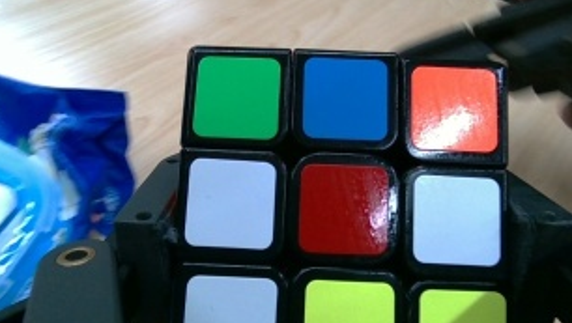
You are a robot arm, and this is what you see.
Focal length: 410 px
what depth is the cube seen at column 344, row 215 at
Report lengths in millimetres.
~75 mm
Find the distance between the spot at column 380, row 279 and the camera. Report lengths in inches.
~2.9 in
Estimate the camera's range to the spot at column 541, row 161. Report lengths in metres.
~0.274 m
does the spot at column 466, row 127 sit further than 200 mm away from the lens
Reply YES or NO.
NO
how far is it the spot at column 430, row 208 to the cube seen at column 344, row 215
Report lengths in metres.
~0.016 m
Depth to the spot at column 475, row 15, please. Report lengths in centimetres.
~41.3 cm
